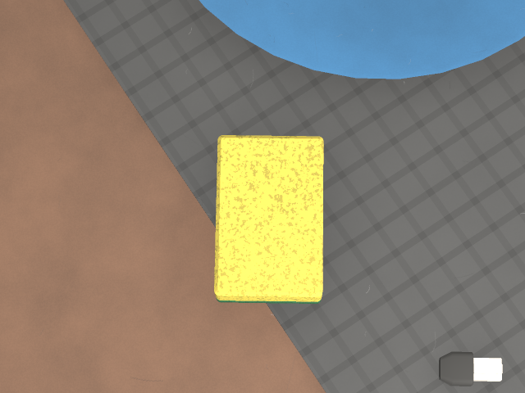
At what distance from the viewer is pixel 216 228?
2.424 ft

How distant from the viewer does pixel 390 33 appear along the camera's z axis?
2.544 feet

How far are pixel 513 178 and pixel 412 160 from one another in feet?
0.18

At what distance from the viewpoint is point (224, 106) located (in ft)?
2.56

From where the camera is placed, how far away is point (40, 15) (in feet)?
2.61

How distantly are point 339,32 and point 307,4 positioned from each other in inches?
0.99

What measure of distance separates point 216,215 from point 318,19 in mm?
128

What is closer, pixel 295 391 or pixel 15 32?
pixel 295 391

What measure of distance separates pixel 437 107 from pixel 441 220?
0.06 metres

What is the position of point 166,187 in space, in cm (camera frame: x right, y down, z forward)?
(-5.3, -0.5, 77.2)

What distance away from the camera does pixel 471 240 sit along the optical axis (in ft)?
2.50

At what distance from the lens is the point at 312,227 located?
0.74m

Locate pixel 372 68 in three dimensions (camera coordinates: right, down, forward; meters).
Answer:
(0.060, -0.070, 0.763)

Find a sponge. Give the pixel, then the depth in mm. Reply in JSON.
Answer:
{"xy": [269, 219], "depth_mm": 738}

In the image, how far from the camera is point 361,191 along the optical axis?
76.8 cm

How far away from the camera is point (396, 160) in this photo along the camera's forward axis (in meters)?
0.77
